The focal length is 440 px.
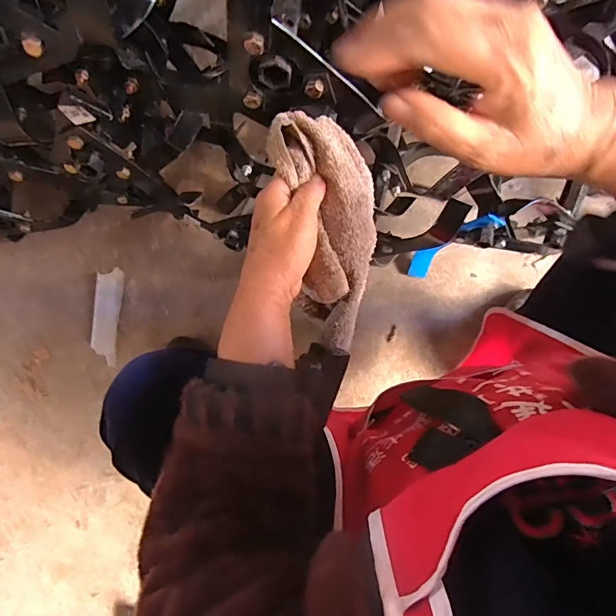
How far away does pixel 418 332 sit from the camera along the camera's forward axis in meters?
0.90

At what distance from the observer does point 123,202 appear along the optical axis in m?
0.74

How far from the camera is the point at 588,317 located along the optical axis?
540 millimetres

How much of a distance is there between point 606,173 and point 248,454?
0.28m

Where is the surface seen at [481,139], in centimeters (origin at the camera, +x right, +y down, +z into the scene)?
(8.8, -8.5, 22.2)

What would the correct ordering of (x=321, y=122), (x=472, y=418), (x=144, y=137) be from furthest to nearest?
(x=144, y=137) > (x=321, y=122) > (x=472, y=418)

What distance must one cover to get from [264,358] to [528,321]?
39.5 centimetres

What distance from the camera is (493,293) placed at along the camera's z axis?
35.98 inches

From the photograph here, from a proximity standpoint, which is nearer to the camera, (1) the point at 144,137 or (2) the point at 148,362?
(2) the point at 148,362

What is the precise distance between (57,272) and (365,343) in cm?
64.7

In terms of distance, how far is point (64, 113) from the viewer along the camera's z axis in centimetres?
49.8

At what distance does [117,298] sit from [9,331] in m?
0.22

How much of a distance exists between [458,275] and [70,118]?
2.423ft

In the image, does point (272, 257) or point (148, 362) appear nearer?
point (272, 257)

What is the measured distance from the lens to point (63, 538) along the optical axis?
799mm

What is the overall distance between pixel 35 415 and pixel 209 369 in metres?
0.69

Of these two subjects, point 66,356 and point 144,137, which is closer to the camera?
point 144,137

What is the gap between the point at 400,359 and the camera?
877 millimetres

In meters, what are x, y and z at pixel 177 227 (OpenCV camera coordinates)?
(-0.274, -0.169, 0.929)

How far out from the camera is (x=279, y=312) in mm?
352

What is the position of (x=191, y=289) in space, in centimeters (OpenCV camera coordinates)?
(-23.6, -3.7, 89.7)

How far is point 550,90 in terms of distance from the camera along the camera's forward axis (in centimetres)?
21.0

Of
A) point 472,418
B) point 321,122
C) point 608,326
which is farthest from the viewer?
point 608,326
